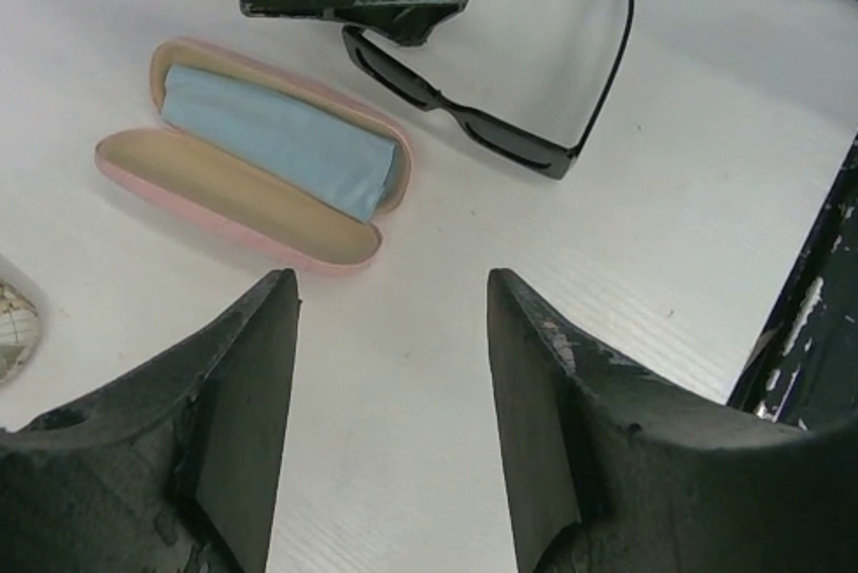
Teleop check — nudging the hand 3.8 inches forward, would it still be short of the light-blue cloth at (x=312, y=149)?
yes

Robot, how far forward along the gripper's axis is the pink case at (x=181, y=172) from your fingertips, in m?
Something like 0.174 meters.

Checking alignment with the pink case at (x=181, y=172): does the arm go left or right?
From what I can see, left.

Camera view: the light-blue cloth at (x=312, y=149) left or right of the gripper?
Left, as far as I can tell.

